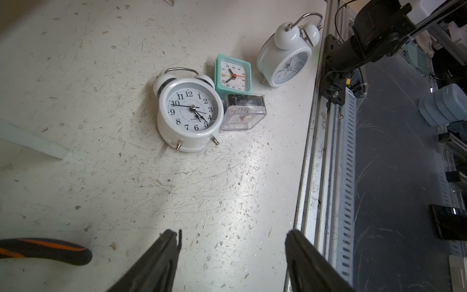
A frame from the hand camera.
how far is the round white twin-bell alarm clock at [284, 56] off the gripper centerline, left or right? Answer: Best guess: 8.0 cm to the right.
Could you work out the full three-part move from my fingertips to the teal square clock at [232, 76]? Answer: I'd say 0.1 cm to the right, 6.3 cm up and 22.1 cm forward.
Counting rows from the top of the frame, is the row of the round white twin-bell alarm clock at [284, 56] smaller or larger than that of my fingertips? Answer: The row number is smaller for the round white twin-bell alarm clock at [284, 56].
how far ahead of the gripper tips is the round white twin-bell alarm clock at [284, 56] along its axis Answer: 21.7 cm ahead.
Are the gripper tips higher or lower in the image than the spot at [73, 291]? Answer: The gripper tips are higher in the image.
